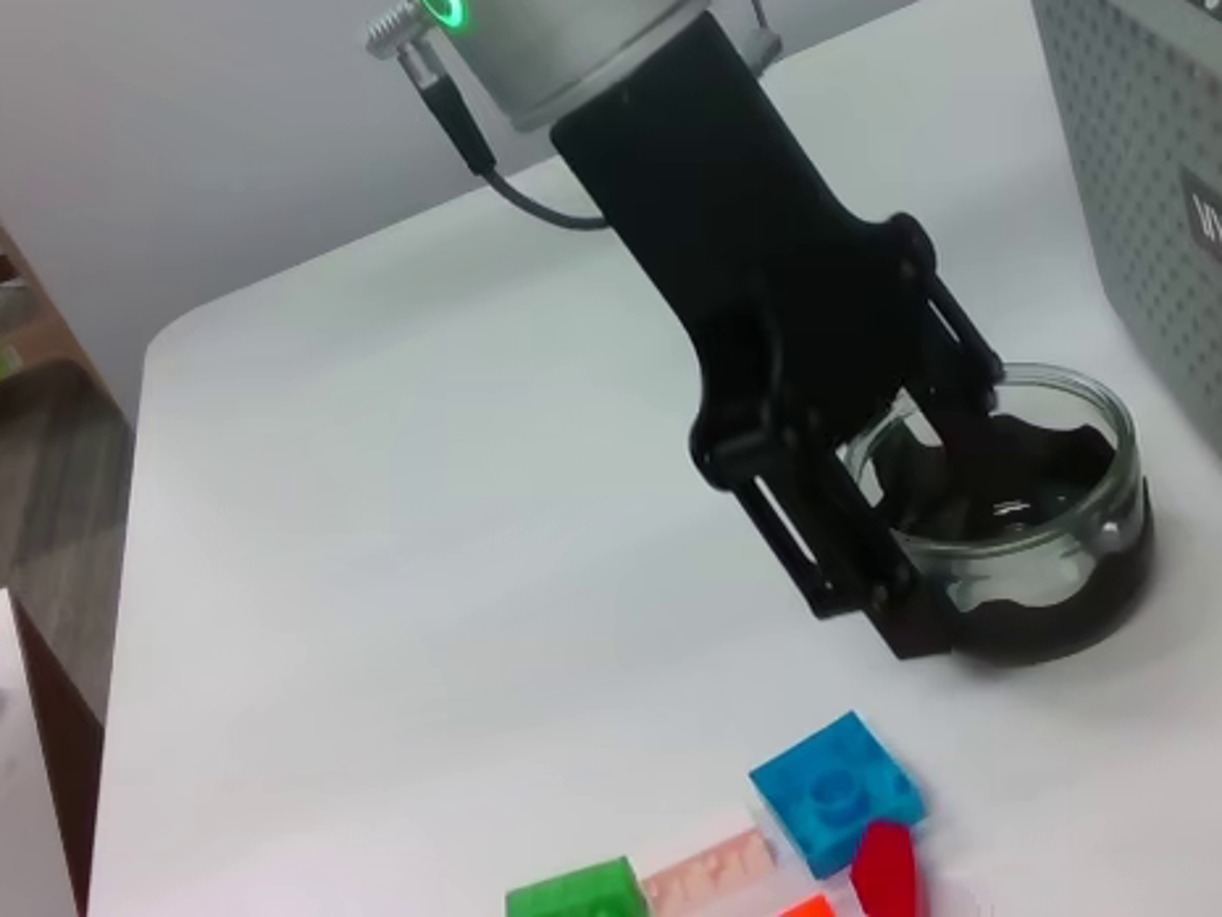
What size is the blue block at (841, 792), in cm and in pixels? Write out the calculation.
Real size ≈ 3.0 cm
Endpoints: (784, 828), (892, 762)
Size in pixels = √((892 - 784)² + (828 - 762)²) = 127 px
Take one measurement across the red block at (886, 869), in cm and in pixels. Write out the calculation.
Real size ≈ 1.5 cm
Endpoints: (852, 869), (918, 869)
Size in pixels = 918 - 852 = 66 px
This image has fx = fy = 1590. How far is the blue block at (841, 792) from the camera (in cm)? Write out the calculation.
Distance from the camera = focal length × real size / size in pixels = 1590 × 3.0 / 127 = 37.6 cm
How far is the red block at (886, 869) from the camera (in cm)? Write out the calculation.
Distance from the camera = focal length × real size / size in pixels = 1590 × 1.5 / 66 = 36.1 cm
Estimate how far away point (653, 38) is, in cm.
33.9
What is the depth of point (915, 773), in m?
0.40
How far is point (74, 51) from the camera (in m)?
0.78
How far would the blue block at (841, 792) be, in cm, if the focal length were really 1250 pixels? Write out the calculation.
Distance from the camera = focal length × real size / size in pixels = 1250 × 3.0 / 127 = 29.5 cm
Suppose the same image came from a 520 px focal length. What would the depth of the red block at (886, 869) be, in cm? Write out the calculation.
Distance from the camera = focal length × real size / size in pixels = 520 × 1.5 / 66 = 11.8 cm
